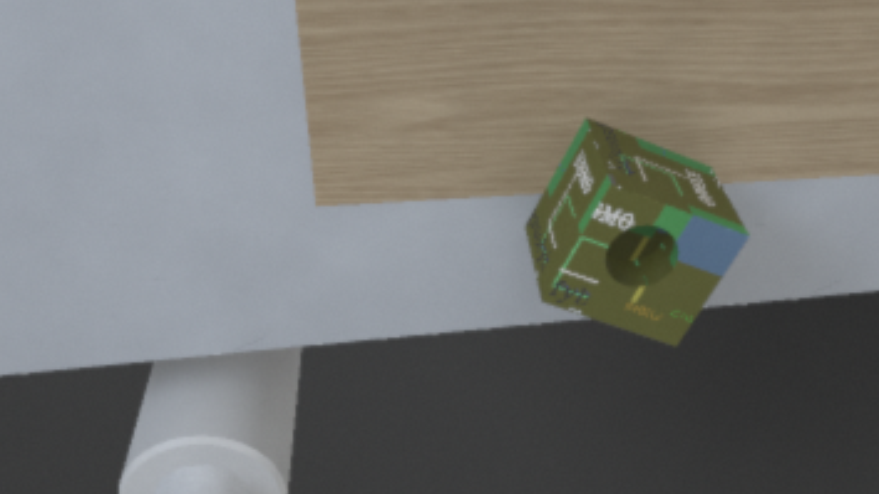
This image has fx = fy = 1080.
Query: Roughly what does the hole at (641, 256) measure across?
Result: 3.4 cm.
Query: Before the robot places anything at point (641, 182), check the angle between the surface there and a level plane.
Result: 89°.
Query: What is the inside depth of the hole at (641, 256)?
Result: 2.2 cm.
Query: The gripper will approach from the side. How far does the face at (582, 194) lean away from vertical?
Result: 0°.
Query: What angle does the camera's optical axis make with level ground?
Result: 56°.
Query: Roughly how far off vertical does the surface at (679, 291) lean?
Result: 90°.
